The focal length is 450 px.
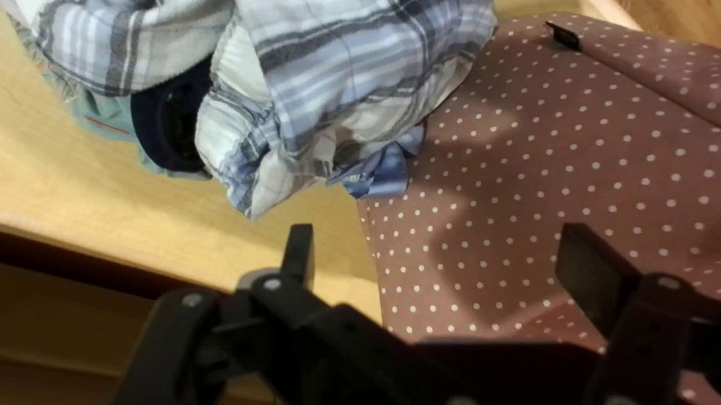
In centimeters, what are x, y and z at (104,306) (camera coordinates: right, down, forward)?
(-46.8, 19.0, 82.3)

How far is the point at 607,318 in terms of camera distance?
13.2 cm

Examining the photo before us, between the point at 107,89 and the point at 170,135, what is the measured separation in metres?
0.077

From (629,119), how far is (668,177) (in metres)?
0.050

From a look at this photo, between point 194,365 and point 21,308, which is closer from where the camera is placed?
point 194,365

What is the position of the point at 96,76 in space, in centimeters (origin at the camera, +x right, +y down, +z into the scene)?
(-13.9, -6.6, 23.5)

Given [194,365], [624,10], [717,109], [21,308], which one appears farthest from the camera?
[21,308]

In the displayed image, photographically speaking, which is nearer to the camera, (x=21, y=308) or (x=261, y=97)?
(x=261, y=97)

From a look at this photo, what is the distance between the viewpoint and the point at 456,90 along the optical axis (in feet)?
1.331

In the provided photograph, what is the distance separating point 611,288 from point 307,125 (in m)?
0.153

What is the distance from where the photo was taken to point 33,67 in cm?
35.4

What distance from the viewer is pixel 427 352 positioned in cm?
9.0

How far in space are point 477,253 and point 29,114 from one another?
1.226 ft

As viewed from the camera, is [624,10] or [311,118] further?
[624,10]

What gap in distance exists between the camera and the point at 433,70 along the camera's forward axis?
270 millimetres

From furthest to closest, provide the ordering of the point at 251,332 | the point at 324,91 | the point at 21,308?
the point at 21,308
the point at 324,91
the point at 251,332

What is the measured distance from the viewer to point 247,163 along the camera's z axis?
262 millimetres

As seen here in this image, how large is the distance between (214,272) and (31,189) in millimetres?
184

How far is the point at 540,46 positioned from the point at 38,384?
0.746 metres

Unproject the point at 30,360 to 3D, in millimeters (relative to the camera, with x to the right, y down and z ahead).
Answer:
(-473, 226, 645)

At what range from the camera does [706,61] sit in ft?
1.053

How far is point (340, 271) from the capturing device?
1.790 ft

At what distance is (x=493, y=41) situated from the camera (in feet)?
1.352
